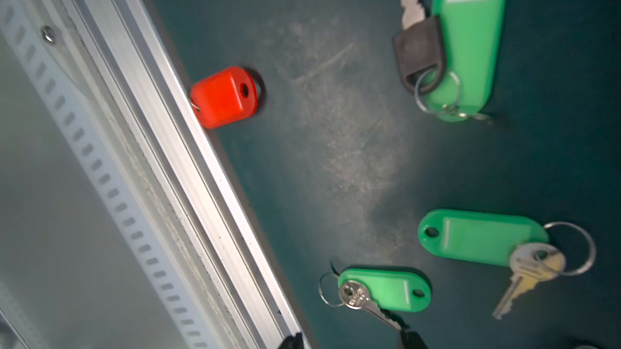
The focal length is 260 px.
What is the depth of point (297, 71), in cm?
11.8
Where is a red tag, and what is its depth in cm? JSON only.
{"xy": [225, 95], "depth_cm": 13.0}
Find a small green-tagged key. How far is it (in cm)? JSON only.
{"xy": [471, 236], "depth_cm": 11.2}
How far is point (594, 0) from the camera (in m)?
0.079
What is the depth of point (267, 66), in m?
0.122
